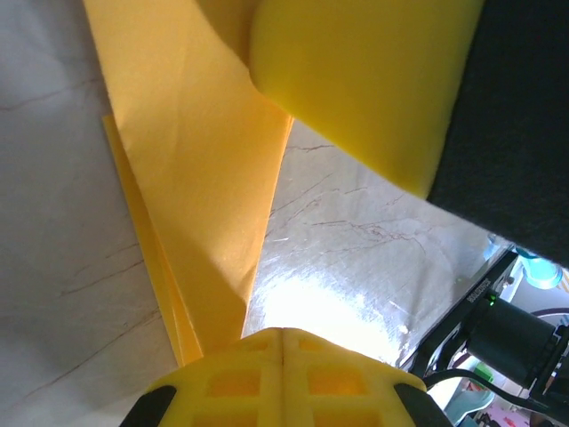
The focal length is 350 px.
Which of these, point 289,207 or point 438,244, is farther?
point 438,244

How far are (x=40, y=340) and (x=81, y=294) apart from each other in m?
0.010

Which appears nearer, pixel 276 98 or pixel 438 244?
pixel 276 98

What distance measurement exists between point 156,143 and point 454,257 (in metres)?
0.230

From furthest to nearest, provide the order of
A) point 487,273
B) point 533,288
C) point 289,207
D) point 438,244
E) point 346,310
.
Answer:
point 533,288 > point 487,273 > point 438,244 > point 346,310 > point 289,207

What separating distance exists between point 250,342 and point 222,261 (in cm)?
2.0

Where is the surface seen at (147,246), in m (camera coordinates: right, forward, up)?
(-0.026, 0.068, -0.006)

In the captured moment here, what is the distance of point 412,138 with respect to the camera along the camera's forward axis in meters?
0.047

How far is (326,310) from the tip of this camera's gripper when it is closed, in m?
0.048

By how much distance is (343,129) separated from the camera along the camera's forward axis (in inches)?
2.10

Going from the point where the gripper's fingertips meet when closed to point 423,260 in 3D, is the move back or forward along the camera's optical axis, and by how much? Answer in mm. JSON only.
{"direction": "forward", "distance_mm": 100}

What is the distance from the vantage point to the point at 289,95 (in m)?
0.059

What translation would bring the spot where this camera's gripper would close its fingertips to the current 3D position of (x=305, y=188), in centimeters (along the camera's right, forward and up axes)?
(0.6, 0.3, 4.2)

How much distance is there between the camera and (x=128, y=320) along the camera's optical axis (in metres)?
0.074

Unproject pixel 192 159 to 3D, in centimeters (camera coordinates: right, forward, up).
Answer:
(-1.7, 6.7, 1.1)

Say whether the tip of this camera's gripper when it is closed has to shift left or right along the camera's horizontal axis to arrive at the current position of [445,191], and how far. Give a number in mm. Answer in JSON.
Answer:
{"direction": "right", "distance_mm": 23}

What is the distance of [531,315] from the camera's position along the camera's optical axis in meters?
0.316

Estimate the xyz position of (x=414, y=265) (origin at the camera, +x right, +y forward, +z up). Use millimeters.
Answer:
(72, 186, -27)

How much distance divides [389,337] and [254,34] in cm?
19.9

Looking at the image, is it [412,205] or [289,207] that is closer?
[289,207]

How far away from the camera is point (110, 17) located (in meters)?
0.048

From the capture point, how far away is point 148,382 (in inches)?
3.37

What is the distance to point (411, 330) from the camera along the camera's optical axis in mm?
239

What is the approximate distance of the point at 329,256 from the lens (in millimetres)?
120

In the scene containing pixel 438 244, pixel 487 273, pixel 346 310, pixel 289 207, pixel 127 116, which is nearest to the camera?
pixel 127 116

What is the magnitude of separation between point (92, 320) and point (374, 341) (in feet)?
0.534

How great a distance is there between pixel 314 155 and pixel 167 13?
5.0cm
